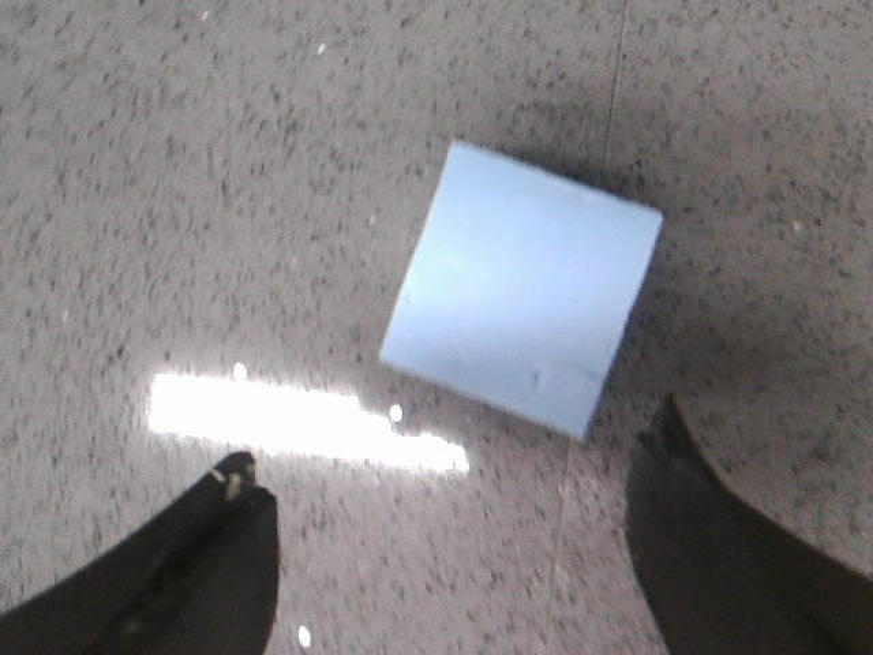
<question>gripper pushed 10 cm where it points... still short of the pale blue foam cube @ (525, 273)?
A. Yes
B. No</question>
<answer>B</answer>
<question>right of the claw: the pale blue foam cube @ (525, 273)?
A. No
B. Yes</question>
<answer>B</answer>
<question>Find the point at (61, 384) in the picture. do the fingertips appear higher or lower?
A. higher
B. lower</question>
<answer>B</answer>
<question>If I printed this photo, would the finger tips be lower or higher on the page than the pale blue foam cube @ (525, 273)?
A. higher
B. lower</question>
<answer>B</answer>
